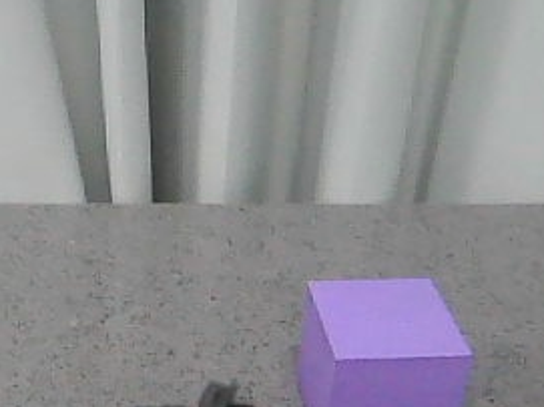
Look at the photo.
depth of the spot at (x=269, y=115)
~26.6 in.
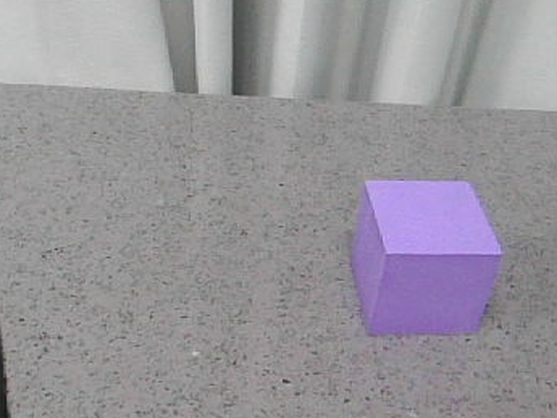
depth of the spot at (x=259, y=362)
~16.0 in.
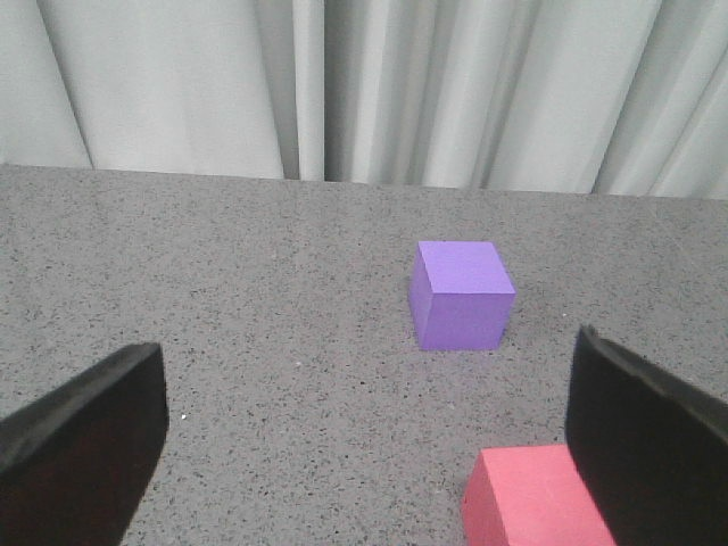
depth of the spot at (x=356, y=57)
~22.0 in.
